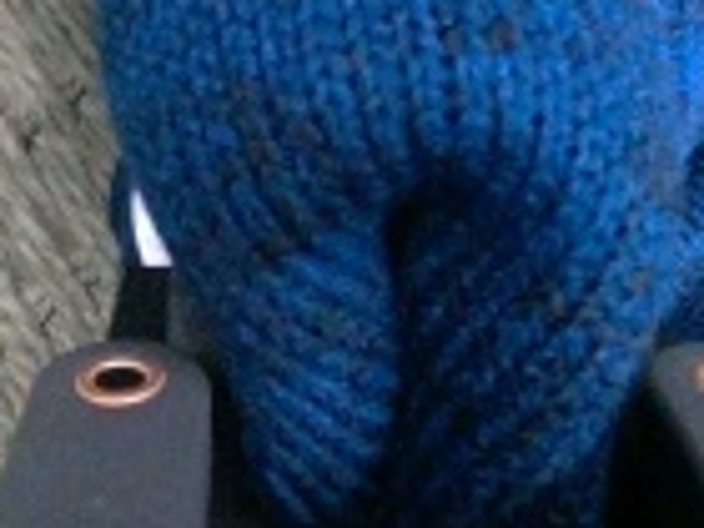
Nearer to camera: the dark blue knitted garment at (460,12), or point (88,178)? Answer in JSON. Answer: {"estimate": "dark blue knitted garment at (460,12)"}
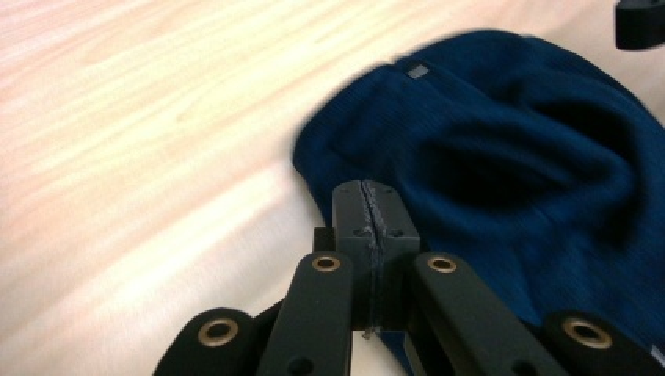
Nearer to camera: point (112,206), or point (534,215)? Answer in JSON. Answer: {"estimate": "point (534,215)"}
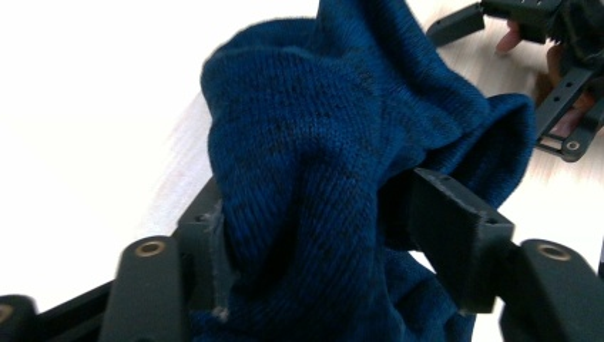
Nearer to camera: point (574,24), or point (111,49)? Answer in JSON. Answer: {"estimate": "point (574,24)"}
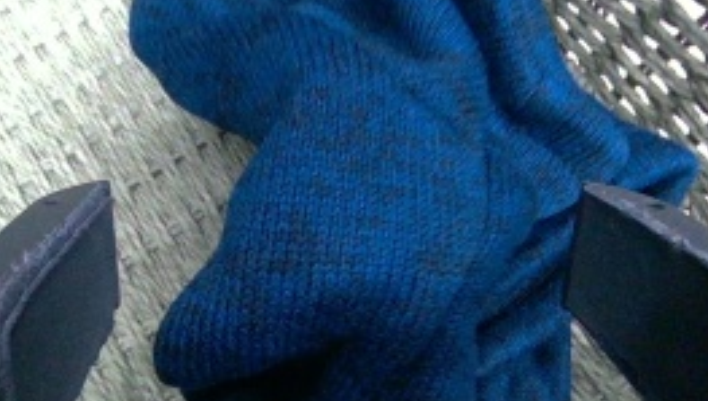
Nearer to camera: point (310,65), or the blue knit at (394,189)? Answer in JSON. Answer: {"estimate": "blue knit at (394,189)"}
